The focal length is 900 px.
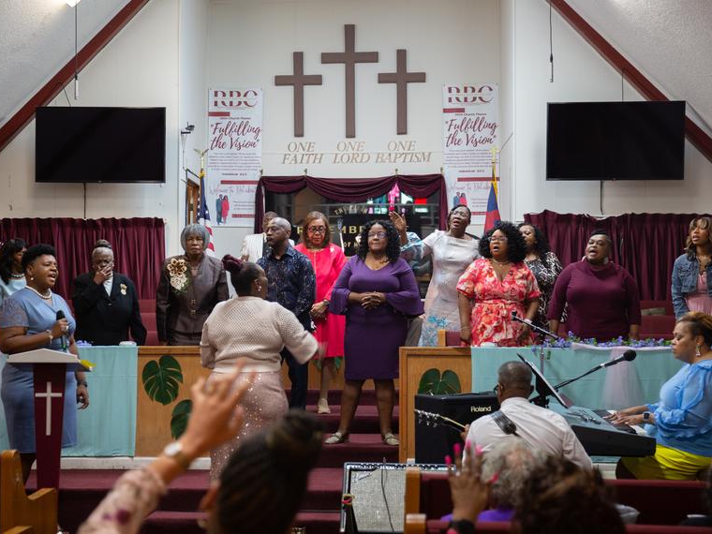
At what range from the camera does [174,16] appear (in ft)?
36.4

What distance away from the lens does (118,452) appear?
605cm

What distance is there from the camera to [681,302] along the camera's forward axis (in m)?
6.97

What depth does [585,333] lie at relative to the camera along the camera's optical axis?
636 cm

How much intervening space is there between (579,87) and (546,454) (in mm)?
9153

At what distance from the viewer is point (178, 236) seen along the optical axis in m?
10.9

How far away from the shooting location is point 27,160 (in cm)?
1079

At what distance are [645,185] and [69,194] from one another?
6923 millimetres

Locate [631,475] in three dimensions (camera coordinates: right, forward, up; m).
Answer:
(1.47, 4.80, -1.11)

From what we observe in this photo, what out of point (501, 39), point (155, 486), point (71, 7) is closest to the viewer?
point (155, 486)

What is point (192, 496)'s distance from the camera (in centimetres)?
537

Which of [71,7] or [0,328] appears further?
[71,7]

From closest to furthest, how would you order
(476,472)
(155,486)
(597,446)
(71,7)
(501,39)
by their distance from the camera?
(155,486)
(476,472)
(597,446)
(71,7)
(501,39)

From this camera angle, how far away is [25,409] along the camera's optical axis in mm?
4904

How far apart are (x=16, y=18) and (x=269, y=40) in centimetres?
431

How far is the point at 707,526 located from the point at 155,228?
865 centimetres

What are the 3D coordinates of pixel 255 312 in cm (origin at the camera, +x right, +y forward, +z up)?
(-49, 436, -22)

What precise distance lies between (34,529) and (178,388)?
207 centimetres

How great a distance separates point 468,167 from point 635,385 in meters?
6.95

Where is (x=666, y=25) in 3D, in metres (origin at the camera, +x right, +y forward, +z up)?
(3.22, 9.37, 2.50)

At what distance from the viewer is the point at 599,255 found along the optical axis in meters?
6.37

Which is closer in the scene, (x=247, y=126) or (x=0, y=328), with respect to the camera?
(x=0, y=328)
